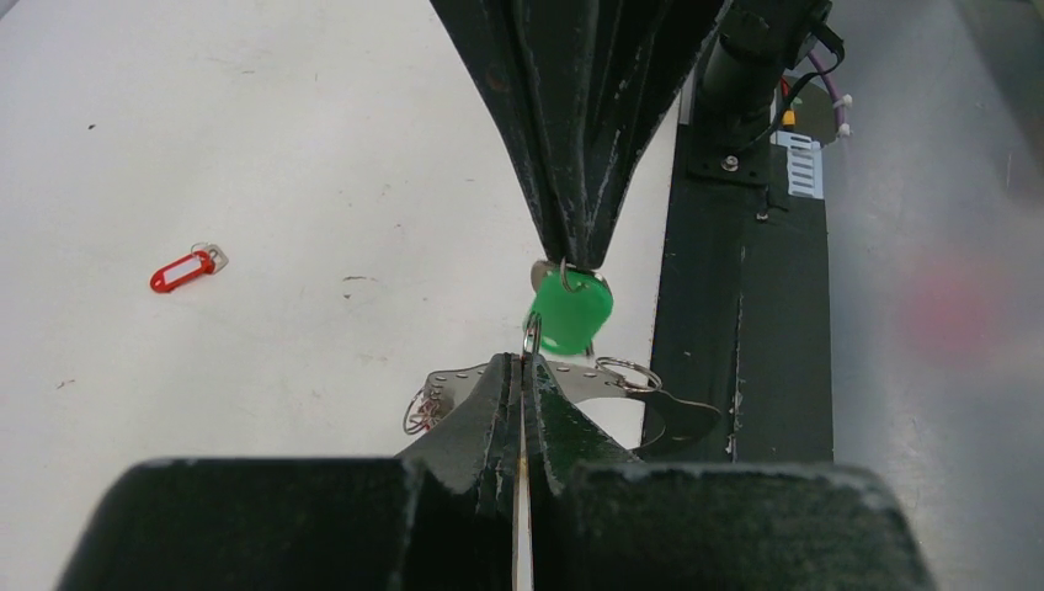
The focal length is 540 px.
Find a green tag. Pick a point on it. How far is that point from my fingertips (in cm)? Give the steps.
Where the fingertips would meet: at (523, 367), depth ≈ 14.9 cm
Green tag: at (570, 312), depth ≈ 15.3 cm
Forward = object depth - fingertip depth = 15.3 - 14.9 = 0.4 cm
Right of the fingertips ≈ 1.3 cm
Down from the fingertips ≈ -1.5 cm
Straight-line distance = √(forward² + right² + down²) = √(0.4² + 1.3² + (-1.5)²) = 2.0 cm
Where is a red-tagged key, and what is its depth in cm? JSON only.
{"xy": [186, 270], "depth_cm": 40.8}
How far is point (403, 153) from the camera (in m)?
0.46
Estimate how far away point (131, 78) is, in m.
0.50
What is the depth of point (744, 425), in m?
0.36
